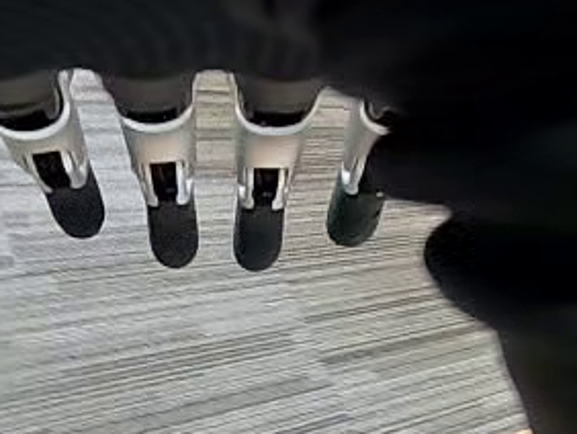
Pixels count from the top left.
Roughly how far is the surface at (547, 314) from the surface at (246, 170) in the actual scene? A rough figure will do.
4 in.

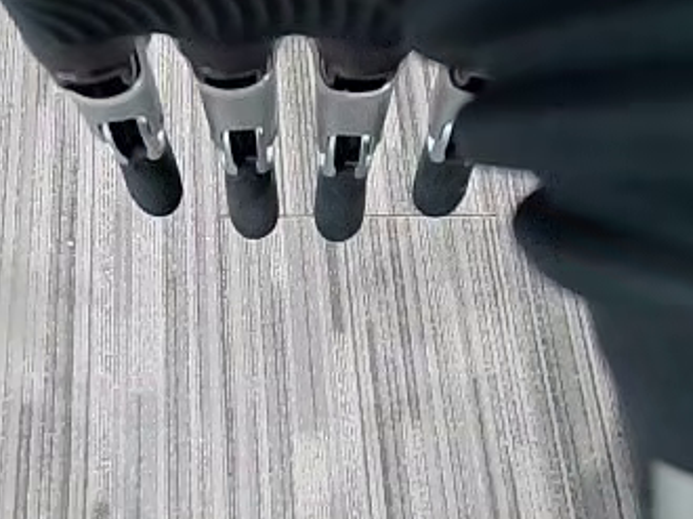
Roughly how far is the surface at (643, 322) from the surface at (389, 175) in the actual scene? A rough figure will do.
26 in.

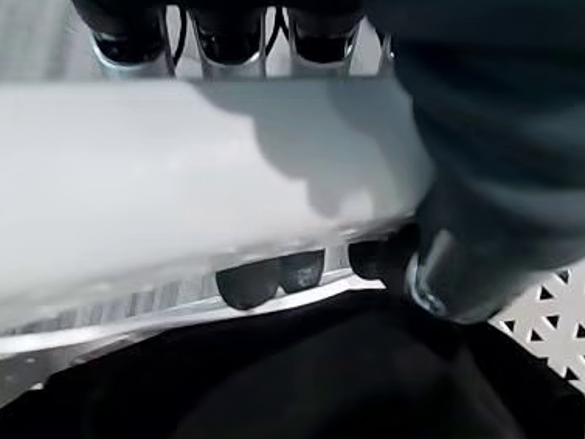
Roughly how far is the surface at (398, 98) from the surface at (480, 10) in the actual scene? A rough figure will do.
1 in.

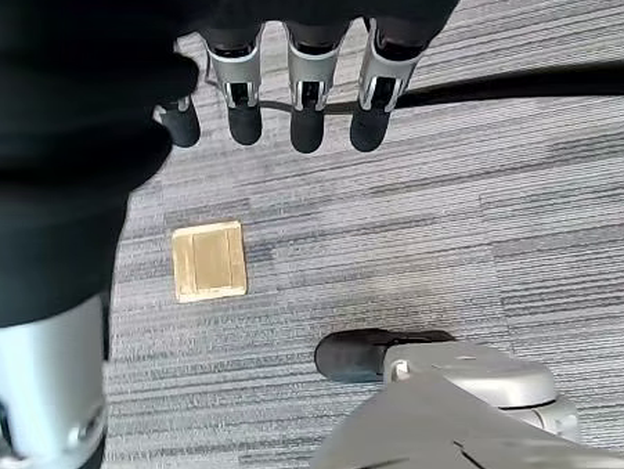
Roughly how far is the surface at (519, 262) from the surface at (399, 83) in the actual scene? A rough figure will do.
19 in.

